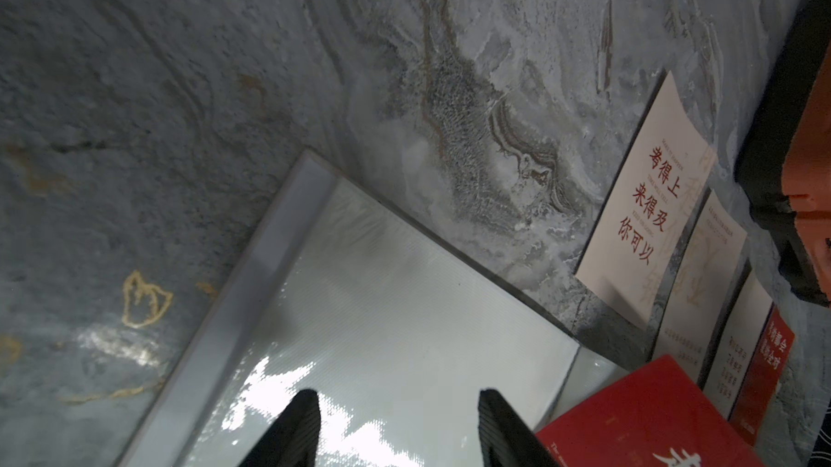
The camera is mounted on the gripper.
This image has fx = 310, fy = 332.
The gap between the jaw tips and the cream card at (x=664, y=174) is about 24.5 cm.
The red card at (x=645, y=446) lies ahead of the gripper tips, along the gripper axis, by 3.5 cm.
Lining my fingers up with the red card at (x=645, y=446) takes a sideways move of 12.8 cm right.
